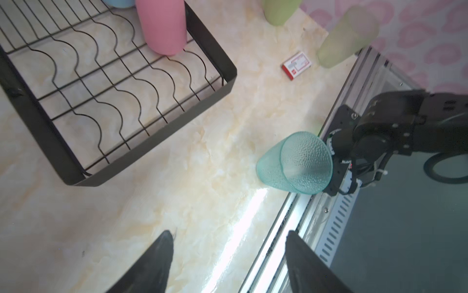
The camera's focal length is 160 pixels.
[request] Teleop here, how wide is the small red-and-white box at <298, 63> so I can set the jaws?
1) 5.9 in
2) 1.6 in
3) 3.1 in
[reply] 2) 1.6 in
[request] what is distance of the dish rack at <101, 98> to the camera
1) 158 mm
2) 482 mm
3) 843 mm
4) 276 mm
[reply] 4) 276 mm
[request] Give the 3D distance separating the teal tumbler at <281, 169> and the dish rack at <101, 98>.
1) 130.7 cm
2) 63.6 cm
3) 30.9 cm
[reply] 3) 30.9 cm
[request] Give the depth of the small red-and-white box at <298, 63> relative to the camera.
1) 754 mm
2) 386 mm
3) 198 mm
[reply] 2) 386 mm
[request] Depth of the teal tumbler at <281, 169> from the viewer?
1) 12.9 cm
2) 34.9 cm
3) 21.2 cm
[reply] 3) 21.2 cm
